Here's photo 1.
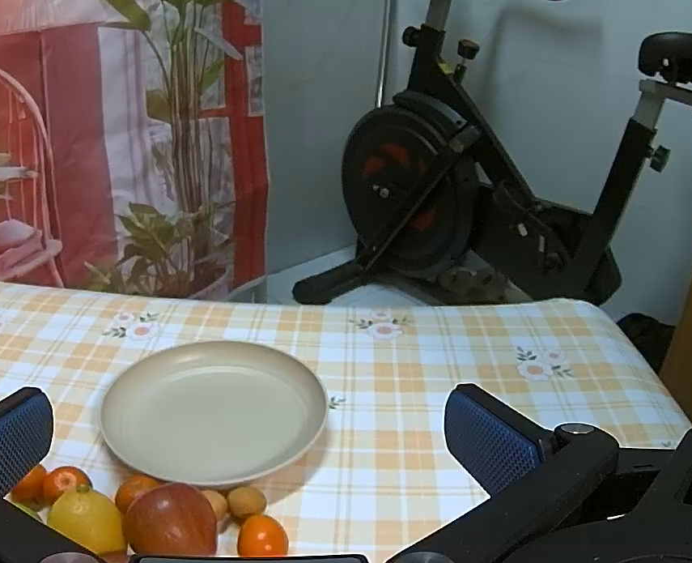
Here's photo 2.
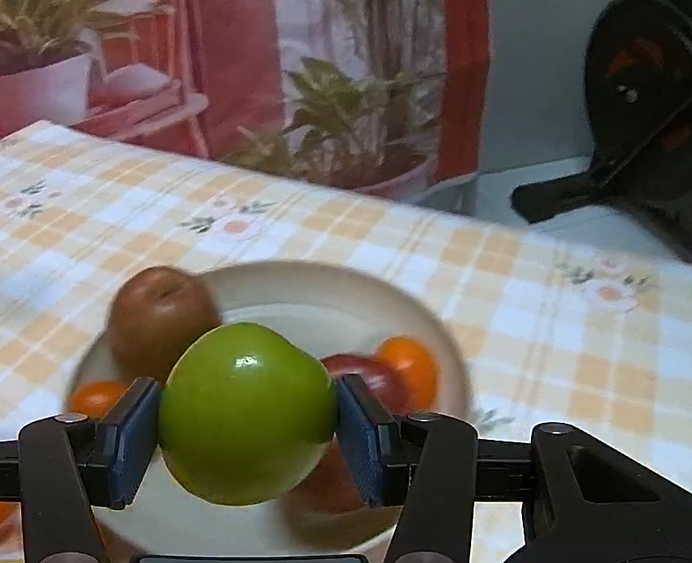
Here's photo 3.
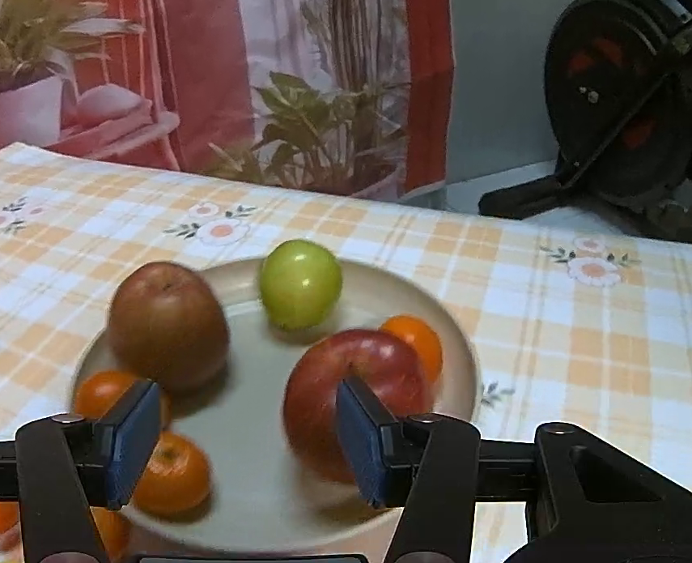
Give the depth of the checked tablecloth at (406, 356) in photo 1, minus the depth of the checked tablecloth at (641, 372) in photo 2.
31.5 cm
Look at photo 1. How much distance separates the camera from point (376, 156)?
Approximately 163.3 cm
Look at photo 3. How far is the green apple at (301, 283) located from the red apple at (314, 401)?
Approximately 10.3 cm
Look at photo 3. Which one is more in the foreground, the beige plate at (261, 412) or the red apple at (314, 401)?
The red apple
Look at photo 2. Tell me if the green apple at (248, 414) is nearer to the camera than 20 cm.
Yes
